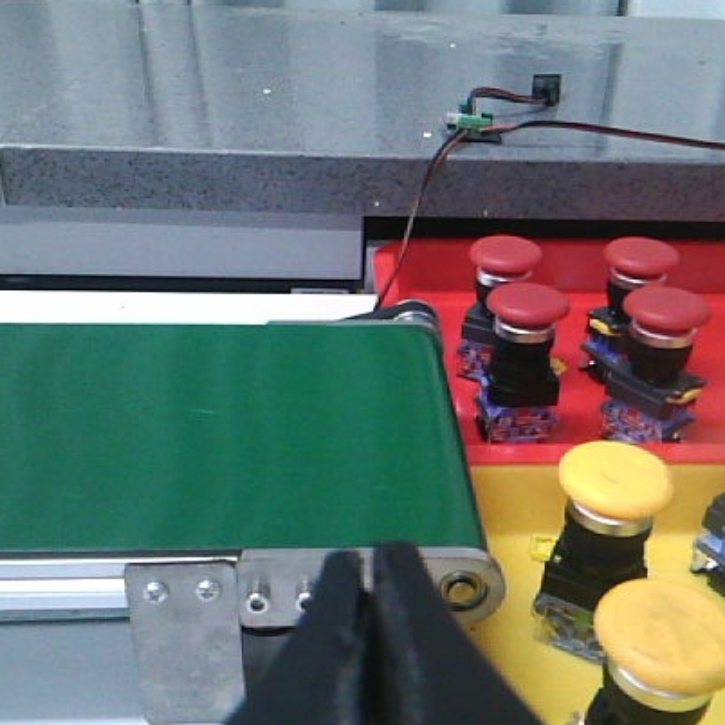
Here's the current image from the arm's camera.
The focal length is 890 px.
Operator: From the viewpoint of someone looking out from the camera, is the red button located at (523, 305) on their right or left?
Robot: right
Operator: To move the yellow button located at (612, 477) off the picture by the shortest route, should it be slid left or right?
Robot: right
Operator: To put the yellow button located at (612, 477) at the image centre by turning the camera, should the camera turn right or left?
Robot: right
